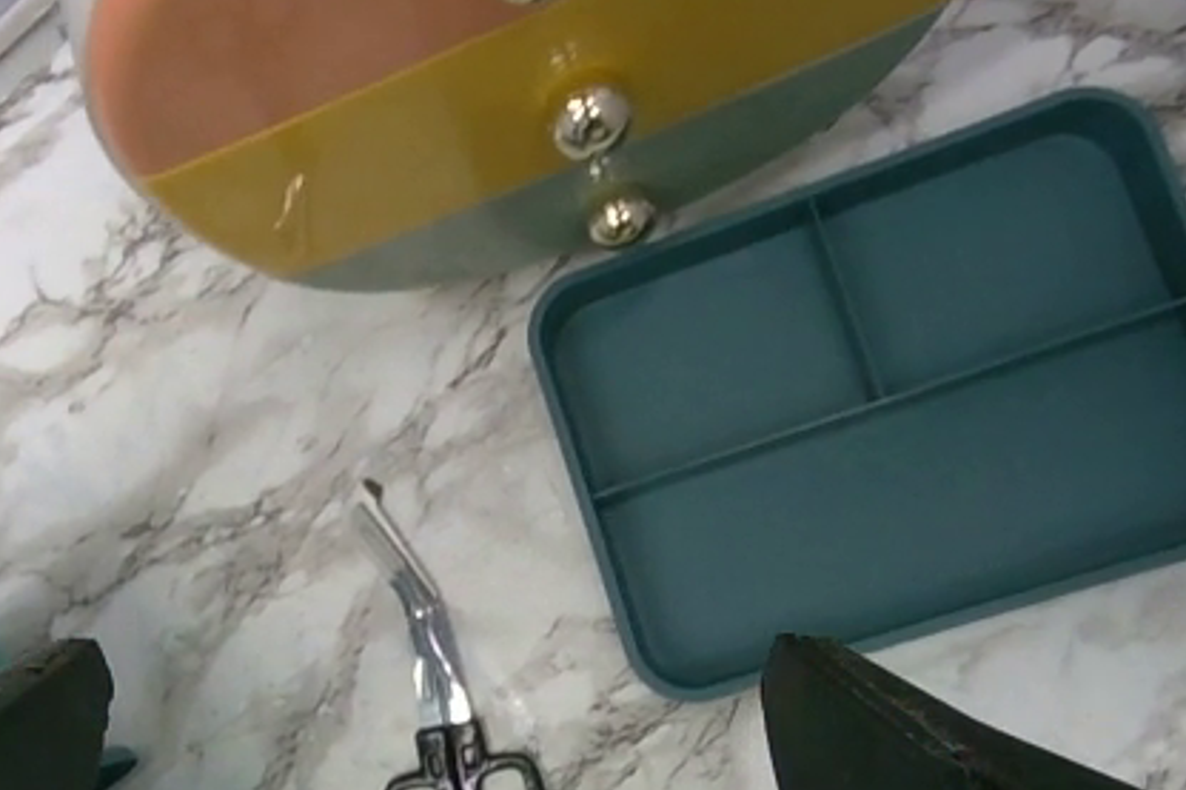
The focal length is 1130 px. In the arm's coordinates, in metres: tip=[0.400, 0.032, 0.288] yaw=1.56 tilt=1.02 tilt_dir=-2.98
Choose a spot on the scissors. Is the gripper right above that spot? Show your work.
Scissors: at (457, 765)
Where the gripper would land: (642, 654)
Gap right in the image: about -0.074 m
Gap up in the image: about -0.041 m
Image right, in the arm's axes = (cos(yaw), sin(yaw)) = (cos(1.56), sin(1.56)) = (0.011, 1.000)
Image up, in the arm's axes = (-sin(yaw), cos(yaw)) = (-1.000, 0.011)
Move = gap right * image right + gap up * image up = -0.074 * (0.011, 1.000) + (-0.041) * (-1.000, 0.011) = (0.040, -0.074) m
Goal = tip + move = (0.400, 0.032) + (0.040, -0.074) = (0.440, -0.042) m
Distance to move = sqrt(0.040^2 + (-0.074)^2) = 0.084 m
Lined up (within 0.02 m)? 0.084 >= 0.02, so no
